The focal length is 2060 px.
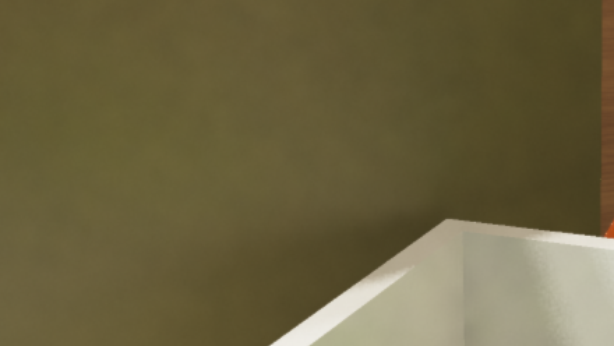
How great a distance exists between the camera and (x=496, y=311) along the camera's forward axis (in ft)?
1.661

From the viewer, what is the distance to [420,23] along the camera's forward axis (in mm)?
501

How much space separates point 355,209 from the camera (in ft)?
1.648

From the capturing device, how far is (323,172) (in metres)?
0.494

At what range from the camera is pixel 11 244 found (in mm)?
452

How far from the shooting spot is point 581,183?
0.542m

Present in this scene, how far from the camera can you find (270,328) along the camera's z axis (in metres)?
0.496

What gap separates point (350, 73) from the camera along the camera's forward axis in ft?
1.615
